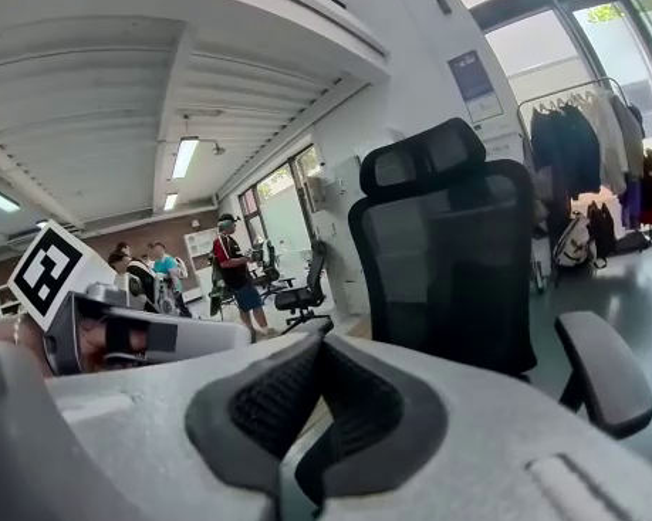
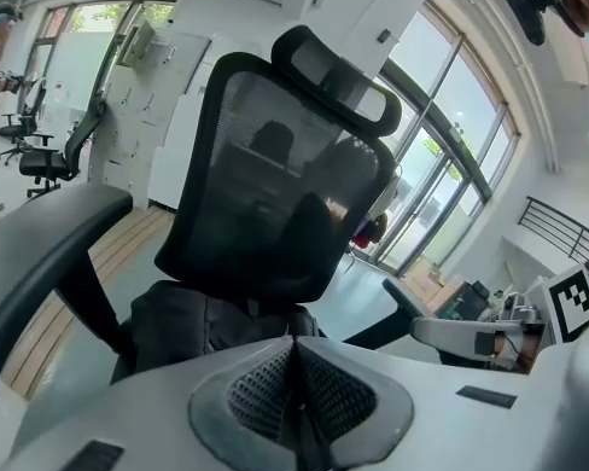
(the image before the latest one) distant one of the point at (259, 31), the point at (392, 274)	point at (259, 31)
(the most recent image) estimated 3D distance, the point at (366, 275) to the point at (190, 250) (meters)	2.62
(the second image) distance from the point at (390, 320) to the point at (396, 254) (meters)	3.21
